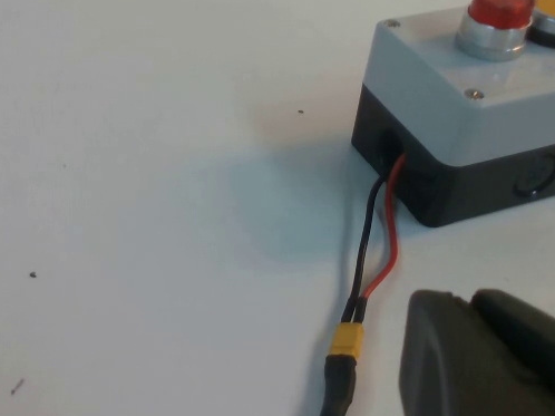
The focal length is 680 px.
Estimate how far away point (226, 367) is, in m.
0.253
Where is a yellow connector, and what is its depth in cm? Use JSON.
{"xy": [346, 344], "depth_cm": 25.5}
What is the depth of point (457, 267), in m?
0.293
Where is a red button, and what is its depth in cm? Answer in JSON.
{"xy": [498, 9], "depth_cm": 26.7}
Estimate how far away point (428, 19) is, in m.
0.303
